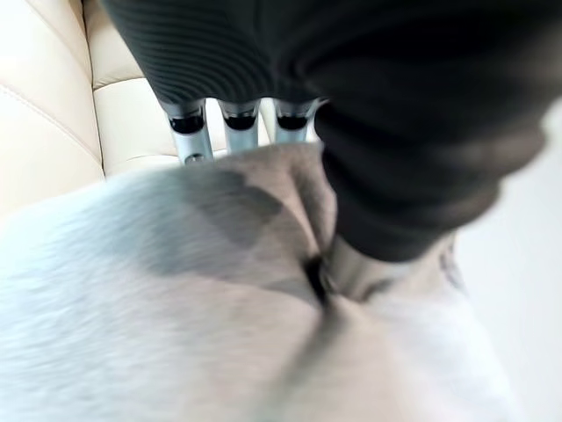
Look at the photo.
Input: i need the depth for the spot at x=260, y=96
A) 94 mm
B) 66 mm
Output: A
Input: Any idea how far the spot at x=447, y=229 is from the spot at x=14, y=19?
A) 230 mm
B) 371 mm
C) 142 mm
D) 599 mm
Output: D
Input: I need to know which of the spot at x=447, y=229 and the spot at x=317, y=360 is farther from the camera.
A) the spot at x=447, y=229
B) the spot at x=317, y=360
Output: B
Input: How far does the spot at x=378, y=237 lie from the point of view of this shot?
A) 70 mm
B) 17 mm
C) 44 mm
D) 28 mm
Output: A
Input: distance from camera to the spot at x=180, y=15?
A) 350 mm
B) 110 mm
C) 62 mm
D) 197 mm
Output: C
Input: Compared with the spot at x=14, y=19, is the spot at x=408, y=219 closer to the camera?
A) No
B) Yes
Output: B
